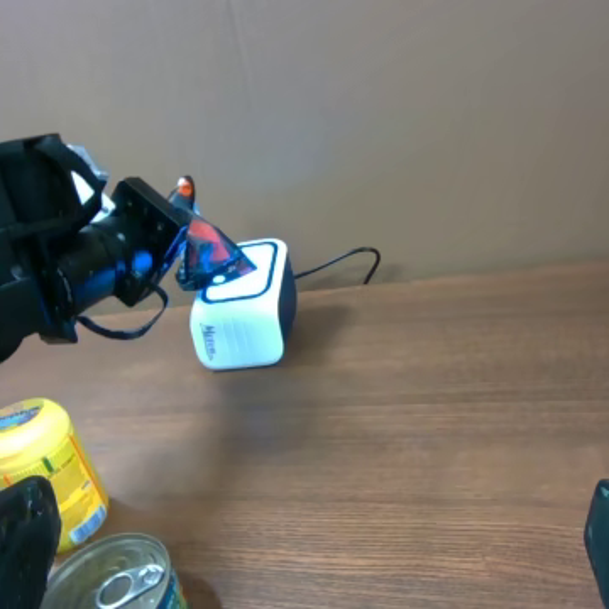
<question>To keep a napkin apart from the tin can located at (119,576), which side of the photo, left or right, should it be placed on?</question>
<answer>right</answer>
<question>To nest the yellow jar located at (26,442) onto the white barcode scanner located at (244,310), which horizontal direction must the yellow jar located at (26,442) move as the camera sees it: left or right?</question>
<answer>right</answer>
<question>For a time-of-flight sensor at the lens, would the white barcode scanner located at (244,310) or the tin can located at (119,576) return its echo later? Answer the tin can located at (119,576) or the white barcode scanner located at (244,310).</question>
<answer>the white barcode scanner</answer>
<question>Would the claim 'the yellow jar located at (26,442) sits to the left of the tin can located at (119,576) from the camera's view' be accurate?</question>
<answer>yes</answer>
